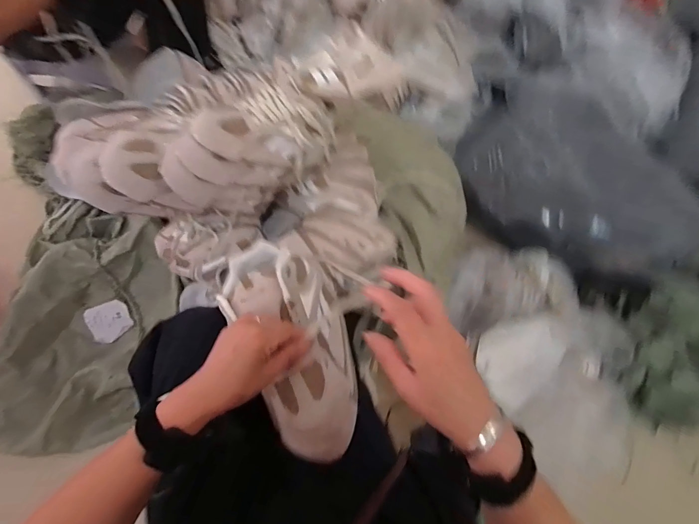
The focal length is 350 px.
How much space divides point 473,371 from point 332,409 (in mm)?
183

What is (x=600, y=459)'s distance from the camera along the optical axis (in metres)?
0.711

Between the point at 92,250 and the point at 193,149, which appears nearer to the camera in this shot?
the point at 193,149

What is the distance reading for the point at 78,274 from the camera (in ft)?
2.580

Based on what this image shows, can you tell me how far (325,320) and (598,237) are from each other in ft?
2.289

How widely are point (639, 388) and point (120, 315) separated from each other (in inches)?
47.85

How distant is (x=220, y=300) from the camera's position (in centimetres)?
43.4

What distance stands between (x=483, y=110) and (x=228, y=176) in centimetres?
72.7

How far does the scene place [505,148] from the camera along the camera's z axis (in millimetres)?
885

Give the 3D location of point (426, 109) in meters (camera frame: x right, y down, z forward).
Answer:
(0.207, -0.410, 0.945)

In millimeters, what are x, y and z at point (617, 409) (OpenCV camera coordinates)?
(558, 307, 733)

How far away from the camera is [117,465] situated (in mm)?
294

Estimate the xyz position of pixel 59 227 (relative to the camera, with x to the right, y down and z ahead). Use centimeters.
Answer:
(-67.9, -8.0, 82.3)

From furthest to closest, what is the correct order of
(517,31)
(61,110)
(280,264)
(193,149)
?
(517,31) > (61,110) > (193,149) > (280,264)

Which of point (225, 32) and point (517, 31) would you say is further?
point (225, 32)

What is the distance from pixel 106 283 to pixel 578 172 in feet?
3.676

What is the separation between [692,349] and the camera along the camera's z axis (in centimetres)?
83.8

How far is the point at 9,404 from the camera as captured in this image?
0.704 m

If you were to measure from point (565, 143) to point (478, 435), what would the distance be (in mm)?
831

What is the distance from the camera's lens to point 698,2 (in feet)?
3.852

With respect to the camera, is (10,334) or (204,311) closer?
(204,311)

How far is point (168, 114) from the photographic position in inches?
22.60

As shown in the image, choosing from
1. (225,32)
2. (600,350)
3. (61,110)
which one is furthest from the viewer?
(225,32)
